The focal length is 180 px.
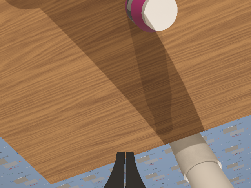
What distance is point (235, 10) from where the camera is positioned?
0.25 metres

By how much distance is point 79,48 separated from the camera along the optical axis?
253 millimetres

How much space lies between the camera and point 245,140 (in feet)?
4.82

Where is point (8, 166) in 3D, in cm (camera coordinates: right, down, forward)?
(-87.7, 54.5, 131.6)

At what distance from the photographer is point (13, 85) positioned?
0.885ft

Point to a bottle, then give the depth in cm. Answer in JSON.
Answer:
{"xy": [152, 13], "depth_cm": 15.4}

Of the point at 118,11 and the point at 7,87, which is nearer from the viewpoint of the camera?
the point at 118,11

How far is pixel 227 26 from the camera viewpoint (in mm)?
261

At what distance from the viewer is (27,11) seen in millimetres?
223

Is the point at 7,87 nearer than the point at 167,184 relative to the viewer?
Yes

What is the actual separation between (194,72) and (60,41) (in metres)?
0.21

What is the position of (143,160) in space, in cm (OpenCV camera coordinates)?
(15.0, 54.5, 144.7)

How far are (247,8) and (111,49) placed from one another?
202mm

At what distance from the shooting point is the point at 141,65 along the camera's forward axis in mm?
277

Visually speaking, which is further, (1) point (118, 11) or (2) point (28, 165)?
(2) point (28, 165)

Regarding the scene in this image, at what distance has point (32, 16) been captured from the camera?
0.23 metres

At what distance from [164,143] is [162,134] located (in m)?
0.03

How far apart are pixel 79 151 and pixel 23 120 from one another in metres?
0.12
